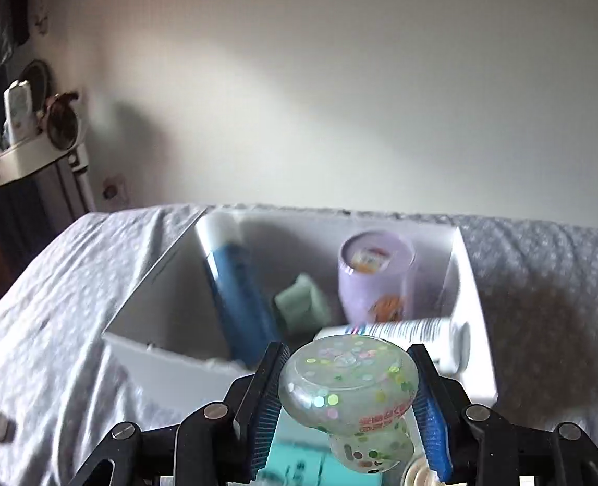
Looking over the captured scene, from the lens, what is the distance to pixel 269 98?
115.8cm

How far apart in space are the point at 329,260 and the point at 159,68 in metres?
1.250

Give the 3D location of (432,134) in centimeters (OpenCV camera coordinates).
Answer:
(48.8, -42.0, 110.9)

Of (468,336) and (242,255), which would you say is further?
(242,255)

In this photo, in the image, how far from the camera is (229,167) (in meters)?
1.329

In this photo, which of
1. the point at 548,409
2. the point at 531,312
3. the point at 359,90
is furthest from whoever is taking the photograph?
the point at 359,90

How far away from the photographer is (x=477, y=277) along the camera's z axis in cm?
40.2

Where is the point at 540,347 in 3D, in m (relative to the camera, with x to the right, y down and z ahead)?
(0.274, 0.116, 0.283)

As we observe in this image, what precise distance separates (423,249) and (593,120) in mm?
1311

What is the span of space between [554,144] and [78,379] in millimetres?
1573

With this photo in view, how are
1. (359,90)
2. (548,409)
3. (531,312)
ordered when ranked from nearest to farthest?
(548,409) → (531,312) → (359,90)

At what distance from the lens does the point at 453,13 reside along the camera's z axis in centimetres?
85.5

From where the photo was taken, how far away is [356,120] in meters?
1.144

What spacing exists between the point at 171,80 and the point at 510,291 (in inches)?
53.94

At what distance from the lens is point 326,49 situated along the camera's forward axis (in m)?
1.028

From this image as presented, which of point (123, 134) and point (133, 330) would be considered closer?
point (133, 330)

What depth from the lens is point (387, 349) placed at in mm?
102

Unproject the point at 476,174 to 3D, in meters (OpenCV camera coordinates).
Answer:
(0.697, -0.288, 1.144)

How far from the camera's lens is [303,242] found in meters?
0.398

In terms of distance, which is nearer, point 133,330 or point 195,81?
point 133,330

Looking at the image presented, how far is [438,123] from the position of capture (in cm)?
108.3

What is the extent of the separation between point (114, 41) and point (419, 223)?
1554 millimetres

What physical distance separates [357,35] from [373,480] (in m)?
1.219
